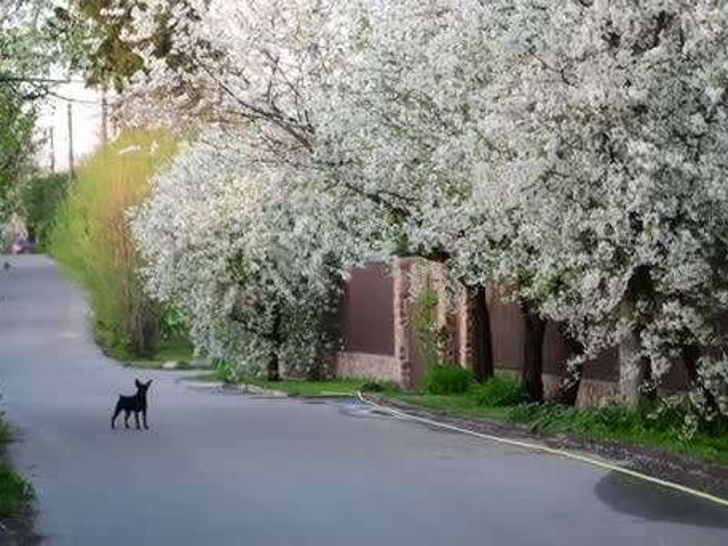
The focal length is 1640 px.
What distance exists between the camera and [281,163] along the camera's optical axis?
26.7 metres

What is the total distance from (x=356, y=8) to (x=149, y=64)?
22.8 feet

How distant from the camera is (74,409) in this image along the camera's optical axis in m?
31.2

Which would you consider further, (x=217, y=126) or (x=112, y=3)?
(x=112, y=3)

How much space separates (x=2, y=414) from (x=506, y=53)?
40.6ft

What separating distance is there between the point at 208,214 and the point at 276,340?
160 inches

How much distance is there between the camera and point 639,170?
17.9m

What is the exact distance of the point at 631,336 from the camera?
2115 cm

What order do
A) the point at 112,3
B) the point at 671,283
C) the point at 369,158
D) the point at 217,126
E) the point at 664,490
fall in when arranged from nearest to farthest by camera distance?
the point at 664,490 → the point at 671,283 → the point at 369,158 → the point at 217,126 → the point at 112,3

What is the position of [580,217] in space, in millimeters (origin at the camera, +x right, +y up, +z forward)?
(2494, 635, 19010)

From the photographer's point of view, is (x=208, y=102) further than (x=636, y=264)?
Yes

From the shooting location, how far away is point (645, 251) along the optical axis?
18301mm

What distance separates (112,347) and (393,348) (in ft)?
60.9

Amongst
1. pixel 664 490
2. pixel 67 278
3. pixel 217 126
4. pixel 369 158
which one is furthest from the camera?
pixel 67 278

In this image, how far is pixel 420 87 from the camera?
22202 mm

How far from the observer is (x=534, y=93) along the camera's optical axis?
60.6ft

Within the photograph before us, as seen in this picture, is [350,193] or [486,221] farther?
[350,193]

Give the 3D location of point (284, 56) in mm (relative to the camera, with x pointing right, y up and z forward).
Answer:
(-1273, 3485, 26483)

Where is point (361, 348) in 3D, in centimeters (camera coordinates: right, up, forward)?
(-6, -192, 4172)

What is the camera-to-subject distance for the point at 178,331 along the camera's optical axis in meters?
55.4

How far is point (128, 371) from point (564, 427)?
2774 cm

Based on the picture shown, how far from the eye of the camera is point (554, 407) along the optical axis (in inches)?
950

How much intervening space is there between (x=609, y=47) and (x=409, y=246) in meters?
8.86
